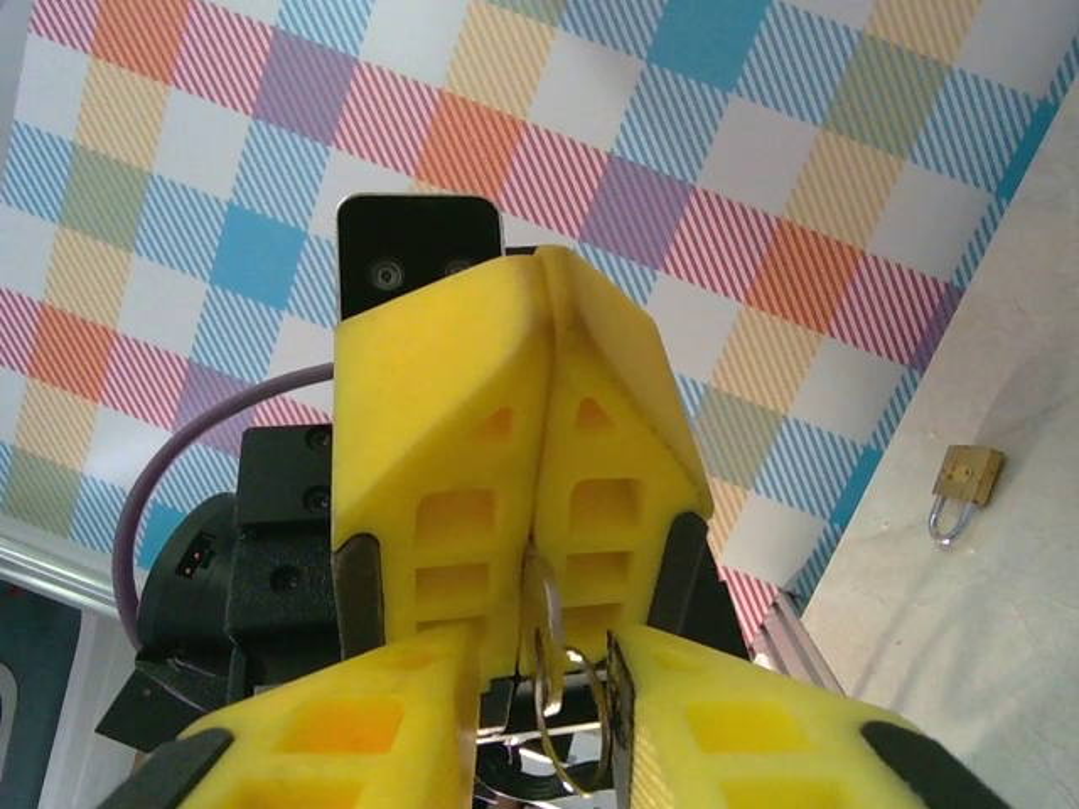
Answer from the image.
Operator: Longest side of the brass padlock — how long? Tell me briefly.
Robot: Maybe 7.5 cm.
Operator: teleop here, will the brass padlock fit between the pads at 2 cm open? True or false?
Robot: False
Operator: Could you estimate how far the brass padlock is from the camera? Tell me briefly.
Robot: 45.9 cm.
